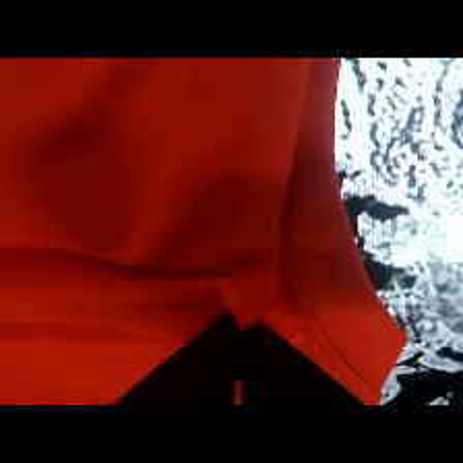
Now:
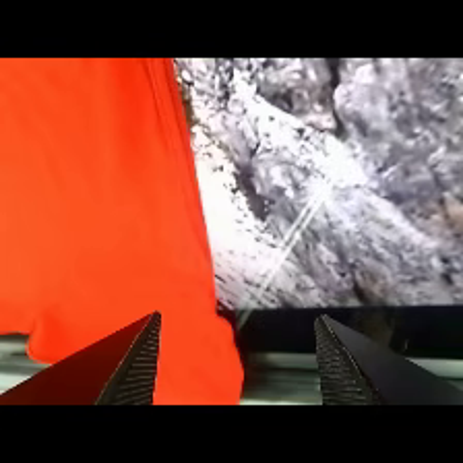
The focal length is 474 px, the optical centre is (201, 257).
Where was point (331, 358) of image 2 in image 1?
on the gripper
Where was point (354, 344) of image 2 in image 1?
on the gripper
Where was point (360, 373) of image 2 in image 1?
on the gripper
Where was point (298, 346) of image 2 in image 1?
out of view
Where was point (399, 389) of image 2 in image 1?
on the gripper
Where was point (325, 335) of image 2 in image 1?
on the gripper
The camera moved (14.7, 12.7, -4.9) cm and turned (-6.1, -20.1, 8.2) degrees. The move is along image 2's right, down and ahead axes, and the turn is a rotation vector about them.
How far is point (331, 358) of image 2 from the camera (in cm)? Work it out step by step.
Same point in image 1: it moves with the camera, so can't triangulate
Estimated depth ~ 14.5 cm
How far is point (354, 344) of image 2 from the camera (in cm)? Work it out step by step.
Same point in image 1: it moves with the camera, so can't triangulate
Estimated depth ~ 13.5 cm
